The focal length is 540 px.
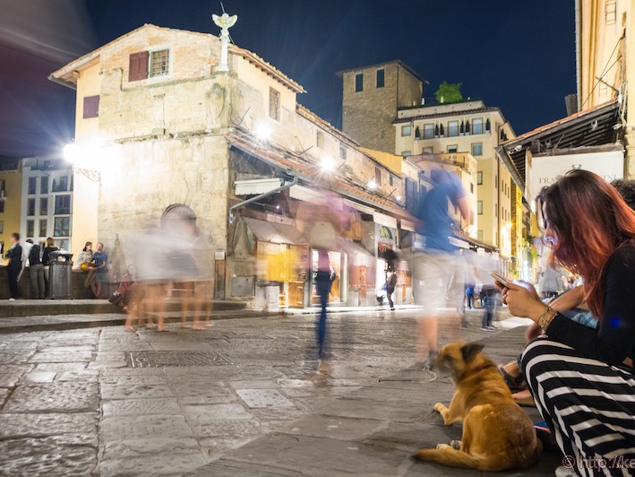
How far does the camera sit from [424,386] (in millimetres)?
4020

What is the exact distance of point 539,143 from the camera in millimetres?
13678

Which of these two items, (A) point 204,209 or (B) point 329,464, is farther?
(A) point 204,209

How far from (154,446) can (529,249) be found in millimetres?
58828

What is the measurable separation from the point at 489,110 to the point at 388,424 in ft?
157

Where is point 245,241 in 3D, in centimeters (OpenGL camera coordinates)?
(-231, -10, -1744)

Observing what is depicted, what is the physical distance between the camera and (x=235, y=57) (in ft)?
59.3

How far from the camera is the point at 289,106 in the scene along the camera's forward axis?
830 inches

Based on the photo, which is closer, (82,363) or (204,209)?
(82,363)

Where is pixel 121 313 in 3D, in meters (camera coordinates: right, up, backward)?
(-4.21, -1.61, -11.65)

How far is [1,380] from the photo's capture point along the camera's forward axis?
14.3 ft

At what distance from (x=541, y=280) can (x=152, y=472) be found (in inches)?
354

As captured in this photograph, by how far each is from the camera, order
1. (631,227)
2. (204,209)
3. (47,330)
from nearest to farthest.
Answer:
(631,227), (47,330), (204,209)

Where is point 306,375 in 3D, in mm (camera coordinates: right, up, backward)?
(-98, -1259, -4969)

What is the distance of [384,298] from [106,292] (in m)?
13.9

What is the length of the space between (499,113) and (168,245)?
44841 millimetres

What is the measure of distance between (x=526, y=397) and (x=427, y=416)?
1.90ft

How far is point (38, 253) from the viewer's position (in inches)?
534

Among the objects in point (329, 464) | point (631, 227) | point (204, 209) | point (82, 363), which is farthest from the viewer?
point (204, 209)

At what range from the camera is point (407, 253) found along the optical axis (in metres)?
24.0

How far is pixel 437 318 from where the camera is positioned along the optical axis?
4.94m

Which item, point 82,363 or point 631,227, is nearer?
point 631,227

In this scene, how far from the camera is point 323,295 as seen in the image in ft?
17.1
